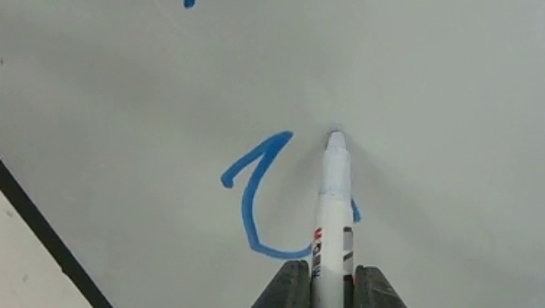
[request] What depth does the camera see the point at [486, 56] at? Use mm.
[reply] 170 mm
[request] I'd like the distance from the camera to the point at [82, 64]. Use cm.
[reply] 17.0 cm
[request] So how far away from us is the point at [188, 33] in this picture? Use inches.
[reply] 6.6 in
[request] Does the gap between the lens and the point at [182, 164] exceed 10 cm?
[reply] yes
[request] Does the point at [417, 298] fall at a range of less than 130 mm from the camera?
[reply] no
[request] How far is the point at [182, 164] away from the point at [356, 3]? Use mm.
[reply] 69 mm
